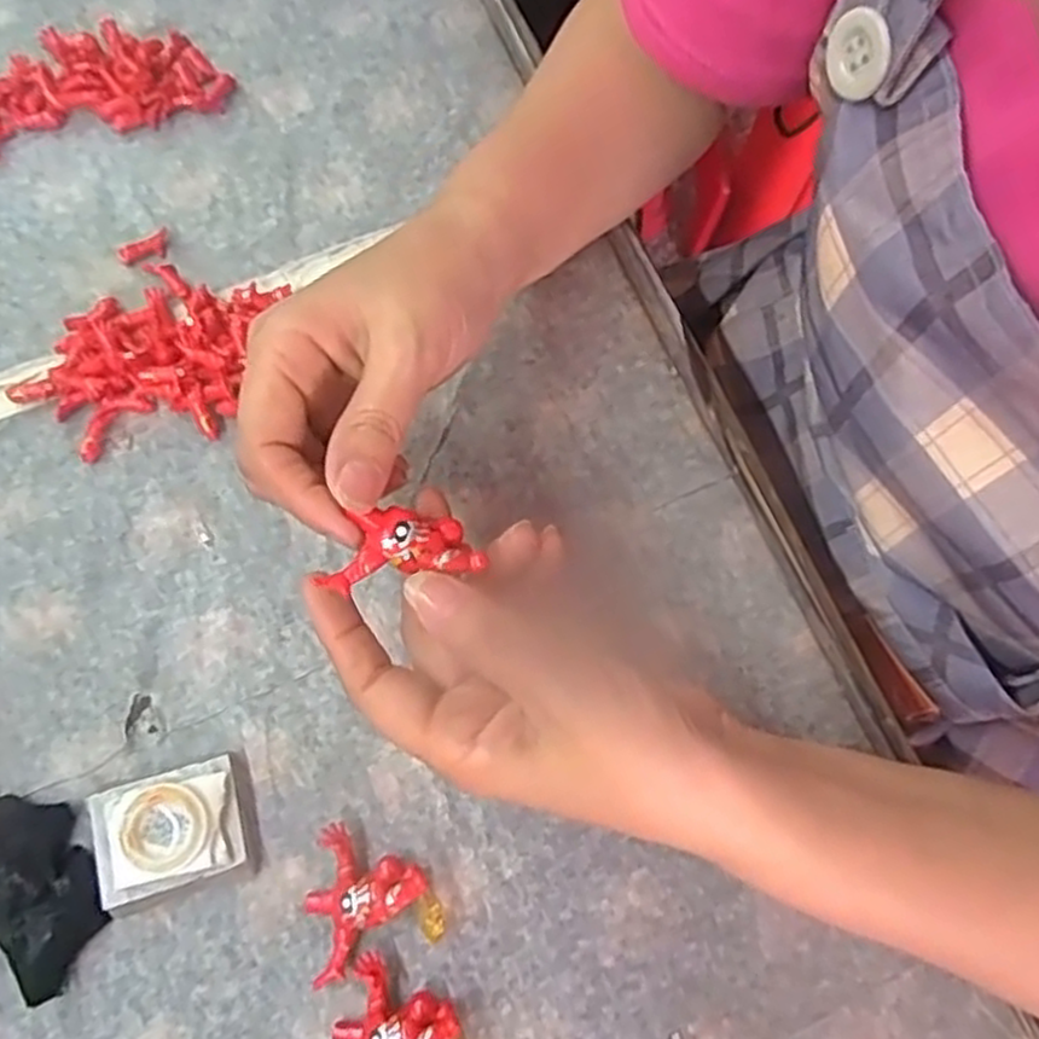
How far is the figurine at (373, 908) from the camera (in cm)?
30.0
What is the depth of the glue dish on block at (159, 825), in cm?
30.2
